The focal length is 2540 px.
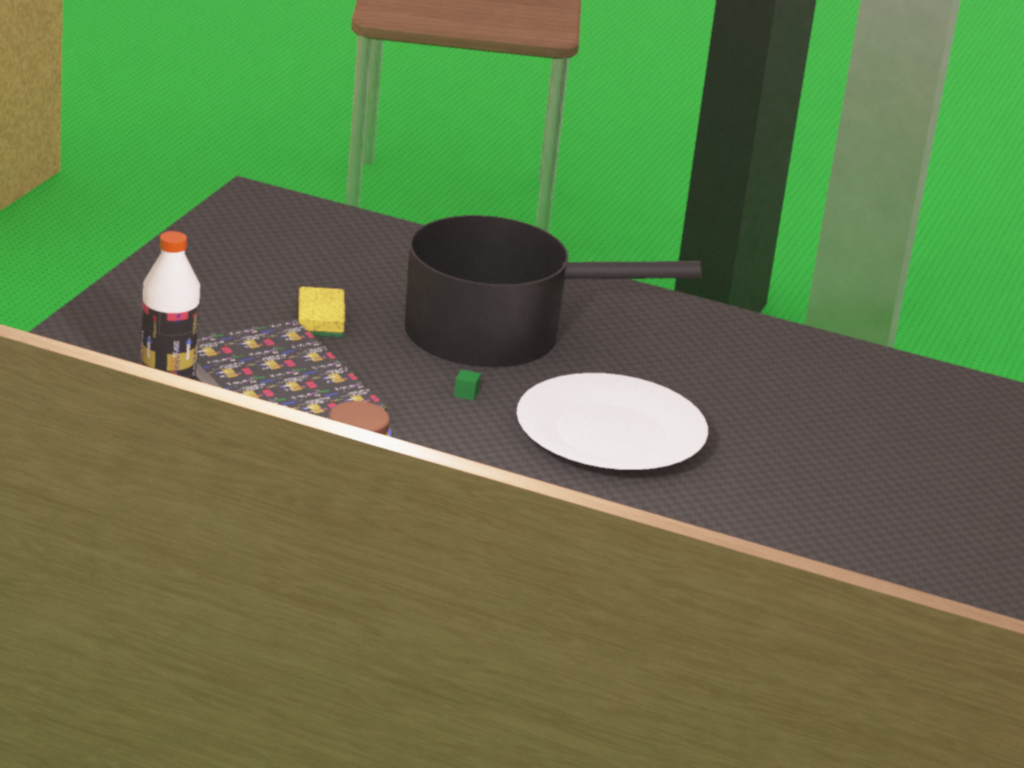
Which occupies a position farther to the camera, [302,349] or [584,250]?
[584,250]

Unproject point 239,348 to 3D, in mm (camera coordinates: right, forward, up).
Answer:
(-330, 3071, 43)

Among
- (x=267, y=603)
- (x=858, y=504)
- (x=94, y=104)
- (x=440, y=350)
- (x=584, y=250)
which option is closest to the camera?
(x=267, y=603)

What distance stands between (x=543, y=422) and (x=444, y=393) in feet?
0.450

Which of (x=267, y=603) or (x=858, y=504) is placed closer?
(x=267, y=603)

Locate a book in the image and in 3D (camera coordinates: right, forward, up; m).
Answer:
(279,368), at (-0.278, 3.037, 0.019)

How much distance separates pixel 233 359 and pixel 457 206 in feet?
7.368

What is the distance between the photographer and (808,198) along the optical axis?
5.467 metres

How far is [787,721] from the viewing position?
91.40 inches

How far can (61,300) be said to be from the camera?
4.717 meters

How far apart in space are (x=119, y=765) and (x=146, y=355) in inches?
20.85

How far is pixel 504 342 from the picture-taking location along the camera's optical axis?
10.257 feet

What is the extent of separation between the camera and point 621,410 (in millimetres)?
3069

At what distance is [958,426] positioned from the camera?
3.126 m

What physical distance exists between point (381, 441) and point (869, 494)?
800 mm

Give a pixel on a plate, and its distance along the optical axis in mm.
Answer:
[612,421], 3043 mm

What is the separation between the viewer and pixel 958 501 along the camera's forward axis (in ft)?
9.726

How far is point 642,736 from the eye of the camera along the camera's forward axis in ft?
7.843

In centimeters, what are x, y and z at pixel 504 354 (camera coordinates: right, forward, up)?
(-0.9, 313.5, 3.6)
